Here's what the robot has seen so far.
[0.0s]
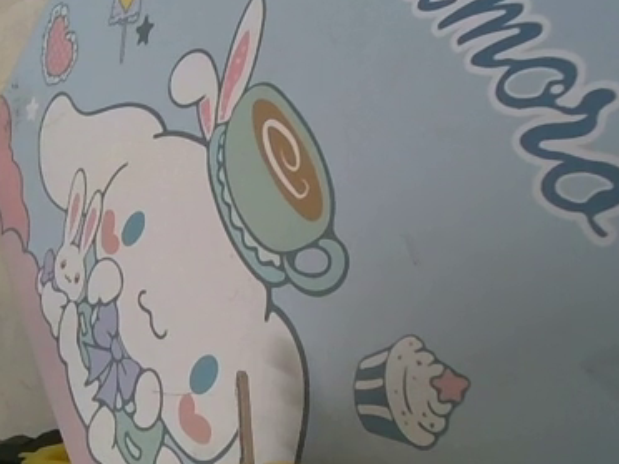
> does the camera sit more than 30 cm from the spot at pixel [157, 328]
No.
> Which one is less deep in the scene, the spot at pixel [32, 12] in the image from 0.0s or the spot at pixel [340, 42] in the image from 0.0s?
The spot at pixel [340, 42] in the image from 0.0s.
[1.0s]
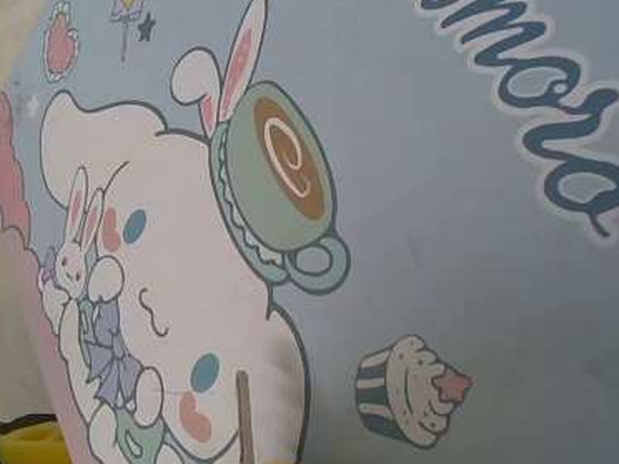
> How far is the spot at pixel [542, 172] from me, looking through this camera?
Roughly 9.2 cm.
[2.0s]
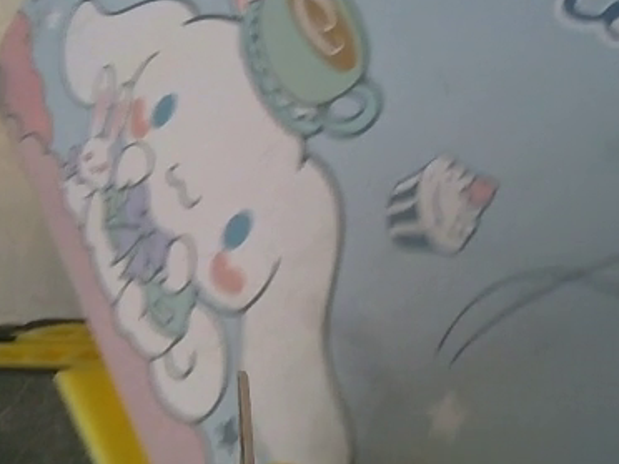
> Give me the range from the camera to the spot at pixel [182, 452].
Roughly 12.6 cm.
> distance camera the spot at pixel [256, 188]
Roughly 12.2 cm.
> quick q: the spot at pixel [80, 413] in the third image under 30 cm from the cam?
Yes.
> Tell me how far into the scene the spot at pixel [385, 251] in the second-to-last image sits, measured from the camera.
Roughly 10.2 cm.
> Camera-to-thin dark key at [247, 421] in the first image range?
Roughly 10.8 cm.
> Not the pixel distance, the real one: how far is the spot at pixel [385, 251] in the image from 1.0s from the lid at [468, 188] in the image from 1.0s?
Roughly 1.5 cm.
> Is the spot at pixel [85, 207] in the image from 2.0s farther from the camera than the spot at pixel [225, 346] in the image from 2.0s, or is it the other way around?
The spot at pixel [85, 207] in the image from 2.0s.
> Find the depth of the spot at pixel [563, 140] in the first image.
Roughly 9.2 cm.
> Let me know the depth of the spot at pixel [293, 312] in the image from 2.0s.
Roughly 11.4 cm.
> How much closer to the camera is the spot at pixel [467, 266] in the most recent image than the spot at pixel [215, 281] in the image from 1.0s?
2.1 cm.
